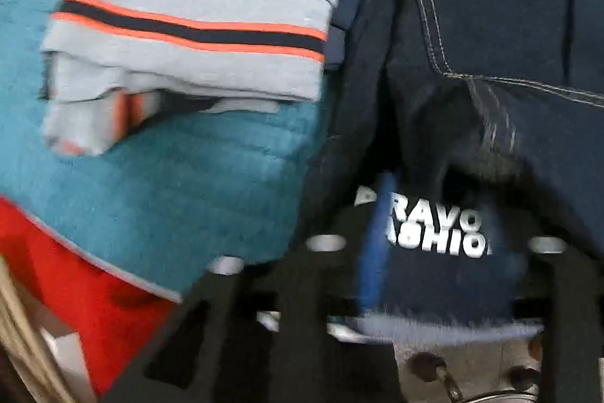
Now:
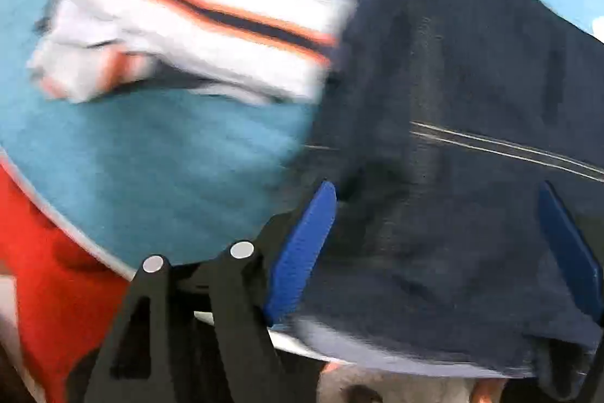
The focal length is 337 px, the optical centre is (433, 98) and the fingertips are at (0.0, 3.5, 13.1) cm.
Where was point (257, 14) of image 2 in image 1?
[250, 22]
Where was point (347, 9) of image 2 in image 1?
out of view
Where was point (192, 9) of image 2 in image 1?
[185, 35]
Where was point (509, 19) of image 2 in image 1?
out of view
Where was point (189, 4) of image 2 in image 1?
[182, 30]
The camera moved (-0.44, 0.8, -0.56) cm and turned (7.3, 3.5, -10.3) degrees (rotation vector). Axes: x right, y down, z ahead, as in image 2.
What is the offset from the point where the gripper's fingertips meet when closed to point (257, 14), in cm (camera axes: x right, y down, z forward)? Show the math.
Match in image 1: (250, 22)
Lens distortion: too large to triangulate
Depth ≈ 16.1 cm
Right of the camera ≈ -9.6 cm
Down from the camera ≈ -4.6 cm
From the fingertips = (right, down, depth) - fingertips = (-9.6, -4.6, 16.1) - (0.0, 3.5, 13.1) = (-9.6, -8.1, 3.0) cm
Is that point where the fingertips would close? no
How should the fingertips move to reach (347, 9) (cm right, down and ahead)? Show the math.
Match in image 1: out of view, so can't triangulate
Depth ≈ 19.0 cm
Right of the camera ≈ -5.1 cm
Down from the camera ≈ -5.3 cm
From the fingertips = (right, down, depth) - fingertips = (-5.1, -5.3, 19.0) - (0.0, 3.5, 13.1) = (-5.1, -8.8, 5.9) cm
Is that point where the fingertips would close? no
